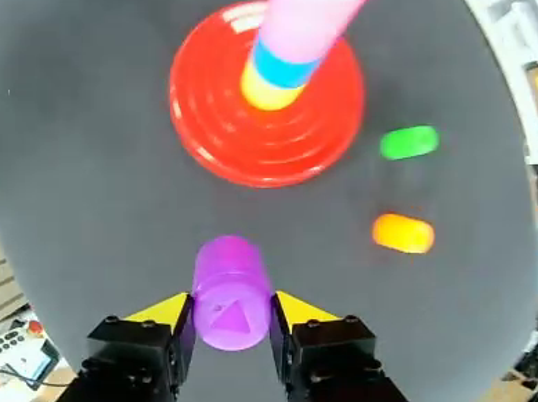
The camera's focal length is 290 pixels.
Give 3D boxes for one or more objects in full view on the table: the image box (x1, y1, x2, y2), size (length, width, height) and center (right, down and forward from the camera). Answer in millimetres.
1. green cylinder: [380, 126, 440, 160], [31, 26, 53], [130, -52, 248] mm

